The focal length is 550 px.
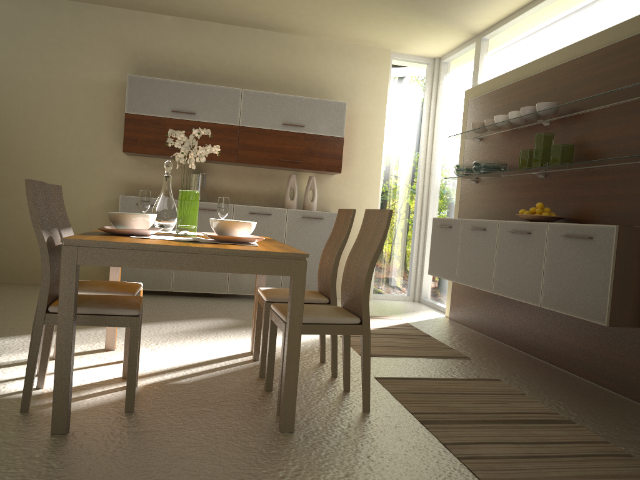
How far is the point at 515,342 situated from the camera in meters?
4.55

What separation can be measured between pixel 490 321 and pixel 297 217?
7.62 feet

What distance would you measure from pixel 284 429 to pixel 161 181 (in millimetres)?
4241

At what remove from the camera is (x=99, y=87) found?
588 centimetres

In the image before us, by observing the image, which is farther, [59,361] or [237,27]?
[237,27]

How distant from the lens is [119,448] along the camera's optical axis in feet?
7.03

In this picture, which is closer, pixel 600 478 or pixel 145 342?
pixel 600 478

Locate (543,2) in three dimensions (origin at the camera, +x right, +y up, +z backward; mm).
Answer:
(1913, 2037, -4746)

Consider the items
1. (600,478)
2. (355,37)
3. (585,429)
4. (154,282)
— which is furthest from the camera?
(355,37)

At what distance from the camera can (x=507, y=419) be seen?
9.21 ft

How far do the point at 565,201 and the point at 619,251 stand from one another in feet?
3.35

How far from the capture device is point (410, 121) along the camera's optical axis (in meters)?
6.79

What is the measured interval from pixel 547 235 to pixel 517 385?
3.31 ft

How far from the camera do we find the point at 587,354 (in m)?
3.72

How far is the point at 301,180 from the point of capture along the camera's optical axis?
641 cm

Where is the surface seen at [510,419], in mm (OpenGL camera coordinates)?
(965, -911, -2811)

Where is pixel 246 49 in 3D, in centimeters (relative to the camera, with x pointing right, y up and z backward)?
(-82, 213, -619)

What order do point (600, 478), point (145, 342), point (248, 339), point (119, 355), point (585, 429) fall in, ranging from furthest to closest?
1. point (248, 339)
2. point (145, 342)
3. point (119, 355)
4. point (585, 429)
5. point (600, 478)

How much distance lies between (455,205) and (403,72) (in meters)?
1.92

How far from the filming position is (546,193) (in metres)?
4.28

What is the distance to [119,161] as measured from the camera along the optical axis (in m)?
5.97

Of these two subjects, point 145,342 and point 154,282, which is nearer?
point 145,342

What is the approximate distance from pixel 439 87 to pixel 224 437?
5.45 metres
